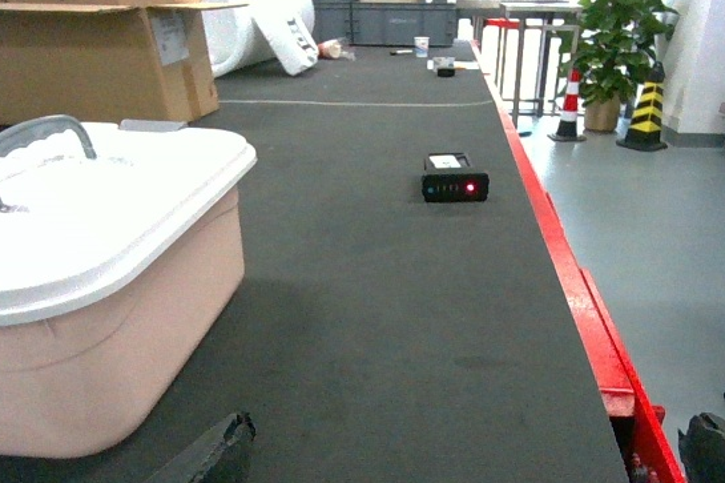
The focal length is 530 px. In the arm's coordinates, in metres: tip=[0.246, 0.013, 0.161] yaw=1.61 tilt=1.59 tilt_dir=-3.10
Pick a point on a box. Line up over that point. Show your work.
Box: at (101, 337)
Where the gripper would land: below the image
Error right in the image ≈ -0.204 m
Error up in the image ≈ 0.196 m
Image right, in the arm's axes = (cos(yaw), sin(yaw)) = (cos(1.61), sin(1.61)) = (-0.039, 0.999)
Image up, in the arm's axes = (-sin(yaw), cos(yaw)) = (-0.999, -0.039)
Move = error right × image right + error up × image up = -0.204 × (-0.039, 0.999) + 0.196 × (-0.999, -0.039) = (-0.188, -0.211) m
Goal = tip + move = (0.246, 0.013) + (-0.188, -0.211) = (0.058, -0.198) m
Distance to move = √((-0.188)² + (-0.211)²) = 0.283 m
Lined up before the move (within 0.02 m)? 0.283 ≥ 0.02, so no
